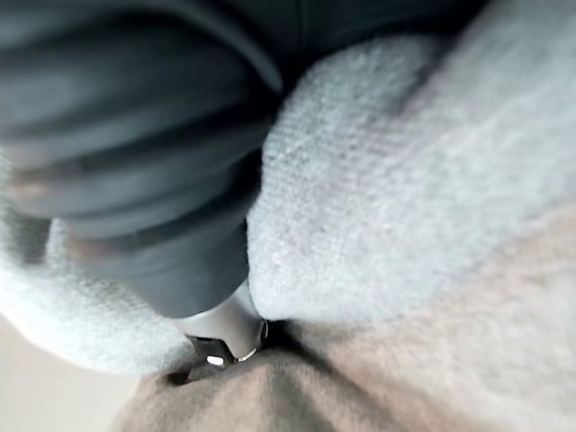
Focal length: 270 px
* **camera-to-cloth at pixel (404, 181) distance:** 0.057 meters.
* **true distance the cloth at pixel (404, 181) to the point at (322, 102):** 0.024 meters.
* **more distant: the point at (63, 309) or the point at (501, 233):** The point at (63, 309).
